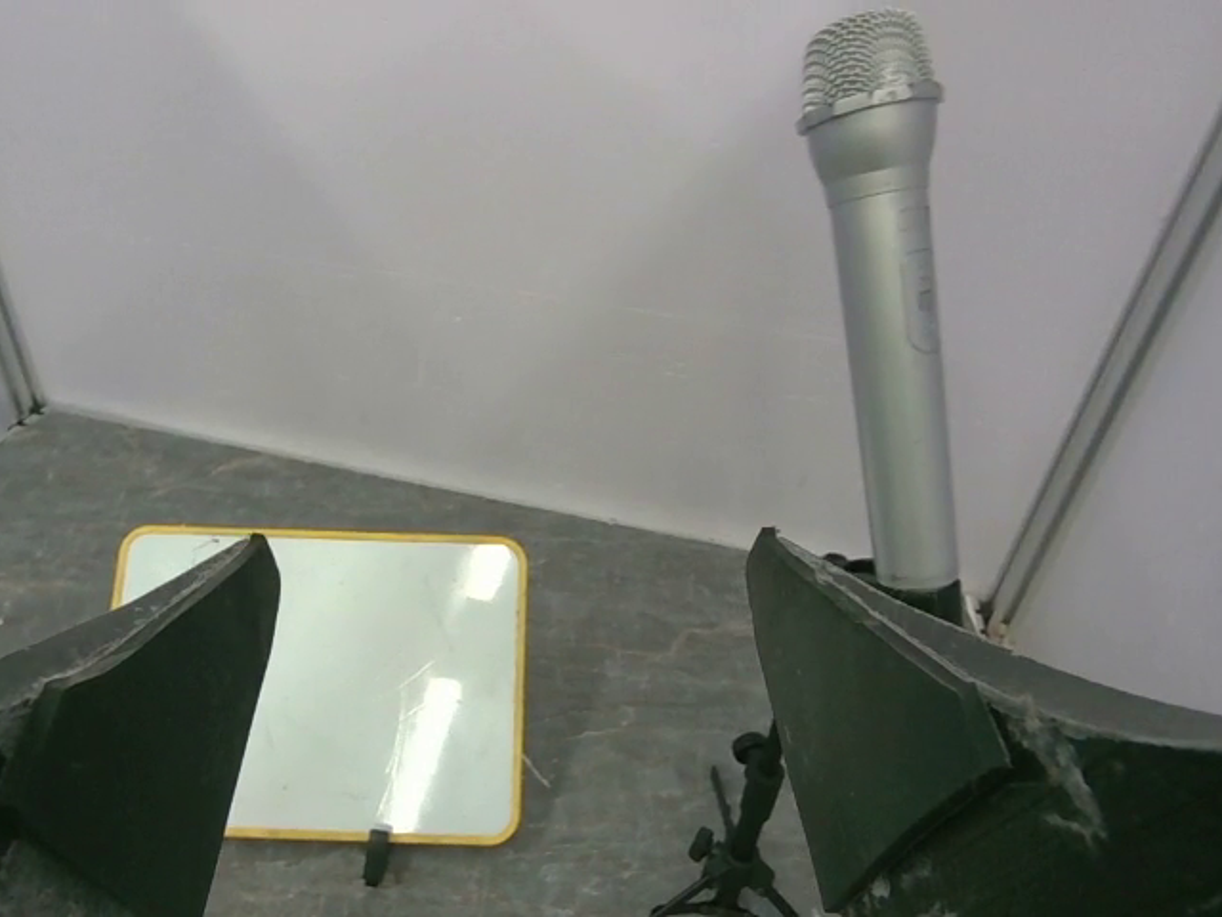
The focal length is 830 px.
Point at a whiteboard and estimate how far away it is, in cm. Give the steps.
Position in the image: (386, 730)
Opposite edges: (373, 828), (384, 534)
Size in pixels = √((384 − 373)² + (828 − 534)²) = 294 px
Physical size ≈ 20.1 cm
Distance = focal length × physical size ÷ size in pixels = 830 × 20.1 ÷ 294 = 56.7 cm
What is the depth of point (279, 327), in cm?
92.1
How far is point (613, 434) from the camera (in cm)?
86.3
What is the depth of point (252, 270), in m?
0.89
